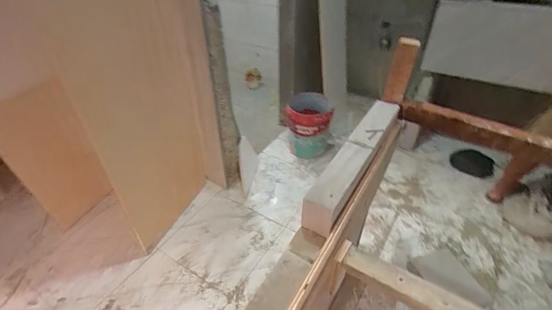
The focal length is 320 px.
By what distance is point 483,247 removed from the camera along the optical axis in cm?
164.0

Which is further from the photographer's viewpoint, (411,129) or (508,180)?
(411,129)

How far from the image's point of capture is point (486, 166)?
1909 millimetres

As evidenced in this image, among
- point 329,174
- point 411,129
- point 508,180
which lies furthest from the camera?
point 411,129

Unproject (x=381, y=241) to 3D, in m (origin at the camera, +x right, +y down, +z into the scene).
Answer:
(0.536, 0.442, 1.637)

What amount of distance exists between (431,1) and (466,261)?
4.597ft

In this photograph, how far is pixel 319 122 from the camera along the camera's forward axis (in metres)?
1.894

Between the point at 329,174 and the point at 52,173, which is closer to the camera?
the point at 329,174

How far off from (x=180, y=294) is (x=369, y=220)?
1038mm

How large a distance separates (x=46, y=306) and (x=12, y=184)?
0.694 m

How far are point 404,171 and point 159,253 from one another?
1523mm

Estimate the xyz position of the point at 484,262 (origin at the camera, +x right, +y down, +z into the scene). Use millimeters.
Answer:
(1005, 523, 1579)

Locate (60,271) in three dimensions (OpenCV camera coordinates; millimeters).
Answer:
(-1058, 572, 1472)

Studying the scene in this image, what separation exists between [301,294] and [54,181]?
5.407 feet

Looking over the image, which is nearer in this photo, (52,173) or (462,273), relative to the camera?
(462,273)

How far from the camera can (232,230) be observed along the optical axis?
5.505 ft

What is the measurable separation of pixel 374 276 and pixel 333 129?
1724 millimetres

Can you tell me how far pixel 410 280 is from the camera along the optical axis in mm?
675

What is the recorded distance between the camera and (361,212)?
2.866 ft

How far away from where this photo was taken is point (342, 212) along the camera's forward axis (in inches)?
29.28

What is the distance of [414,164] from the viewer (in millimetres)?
2030

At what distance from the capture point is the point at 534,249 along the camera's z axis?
1.627 meters

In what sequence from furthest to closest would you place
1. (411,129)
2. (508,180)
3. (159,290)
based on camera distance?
(411,129) > (508,180) > (159,290)
